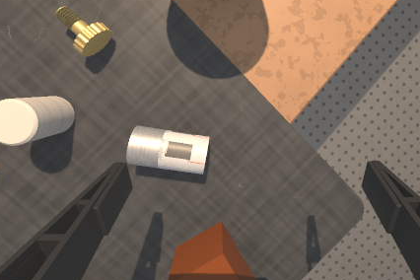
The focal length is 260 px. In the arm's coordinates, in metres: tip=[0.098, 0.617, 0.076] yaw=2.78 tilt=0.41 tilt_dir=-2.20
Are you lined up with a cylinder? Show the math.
Cylinder: at (29, 118)
Spot straight below the gripper: (234, 137)
Offset right in the image ≈ -0.115 m
Offset up in the image ≈ 0.021 m
Image right, in the arm's axes = (cos(yaw), sin(yaw)) = (cos(2.78), sin(2.78)) = (-0.935, 0.354)
Image up, in the arm's axes = (-sin(yaw), cos(yaw)) = (-0.354, -0.935)
Move = offset right · image right + offset up · image up = -0.115 · (-0.935, 0.354) + 0.021 · (-0.354, -0.935) = (0.100, -0.060) m
Goal = tip + move = (0.098, 0.617) + (0.100, -0.060) = (0.198, 0.557) m
Distance to move = √(0.100² + (-0.060)²) = 0.117 m
Lined up (within 0.02 m)? 0.117 ≥ 0.02, so no
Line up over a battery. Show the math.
Battery: at (168, 150)
Spot straight below the gripper: (234, 137)
Offset right in the image ≈ -0.044 m
Offset up in the image ≈ -0.003 m
Image right, in the arm's axes = (cos(yaw), sin(yaw)) = (cos(2.78), sin(2.78)) = (-0.935, 0.354)
Image up, in the arm's axes = (-sin(yaw), cos(yaw)) = (-0.354, -0.935)
Move = offset right · image right + offset up · image up = -0.044 · (-0.935, 0.354) + (-0.003) · (-0.354, -0.935) = (0.042, -0.013) m
Goal = tip + move = (0.098, 0.617) + (0.042, -0.013) = (0.140, 0.604) m
Distance to move = √(0.042² + (-0.013)²) = 0.044 m
Lined up before moving (within 0.02 m)? 0.044 ≥ 0.02, so no
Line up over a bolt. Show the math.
Bolt: at (87, 35)
Spot straight below the gripper: (234, 137)
Offset right in the image ≈ -0.090 m
Offset up in the image ≈ 0.070 m
Image right, in the arm's axes = (cos(yaw), sin(yaw)) = (cos(2.78), sin(2.78)) = (-0.935, 0.354)
Image up, in the arm's axes = (-sin(yaw), cos(yaw)) = (-0.354, -0.935)
Move = offset right · image right + offset up · image up = -0.090 · (-0.935, 0.354) + 0.070 · (-0.354, -0.935) = (0.059, -0.097) m
Goal = tip + move = (0.098, 0.617) + (0.059, -0.097) = (0.157, 0.520) m
Distance to move = √(0.059² + (-0.097)²) = 0.114 m
Lined up before moving (within 0.02 m)? 0.114 ≥ 0.02, so no
